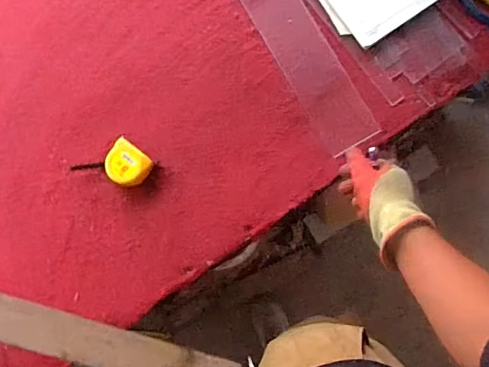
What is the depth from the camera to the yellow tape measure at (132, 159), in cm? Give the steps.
Edges: (108, 150), (146, 179)
Physical span across the line of sight: about 7.9 cm
Span in the image = sqrt((146 - 108)^2 + (179 - 150)^2) = 48 px
Focal length: about 440 px
Distance from the camera = focal length * physical span / span in the image = 440 * 7.9 / 48 = 72.4 cm
